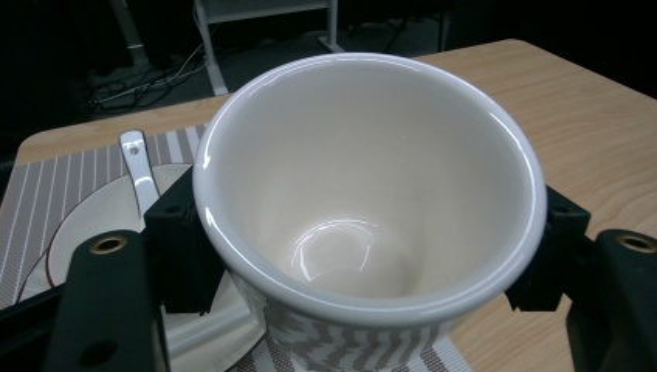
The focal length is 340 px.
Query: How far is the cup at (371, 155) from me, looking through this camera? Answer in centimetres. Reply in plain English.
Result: The cup at (371, 155) is at a depth of 12 centimetres.
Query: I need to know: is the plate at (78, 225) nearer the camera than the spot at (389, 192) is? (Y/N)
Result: N
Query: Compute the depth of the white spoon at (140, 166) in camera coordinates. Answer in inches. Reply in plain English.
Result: In this image, the depth of the white spoon at (140, 166) is roughly 9 inches.
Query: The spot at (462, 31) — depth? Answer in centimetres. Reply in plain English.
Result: Measured from the camera, the spot at (462, 31) is 117 centimetres away.
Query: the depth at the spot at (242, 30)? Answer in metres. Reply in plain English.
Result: The depth of the spot at (242, 30) is 2.07 metres.
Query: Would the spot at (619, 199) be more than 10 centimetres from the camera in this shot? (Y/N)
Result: Y
